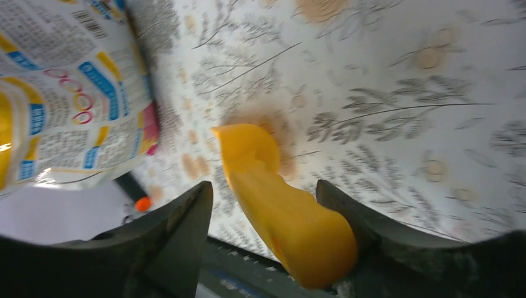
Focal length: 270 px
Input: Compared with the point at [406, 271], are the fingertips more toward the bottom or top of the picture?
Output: The fingertips are nearer the top of the picture than the point at [406, 271].
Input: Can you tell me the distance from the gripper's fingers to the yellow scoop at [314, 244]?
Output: I'd put it at 74 mm.
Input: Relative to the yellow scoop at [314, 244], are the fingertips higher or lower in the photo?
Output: In the photo, the fingertips appear higher than the yellow scoop at [314, 244].
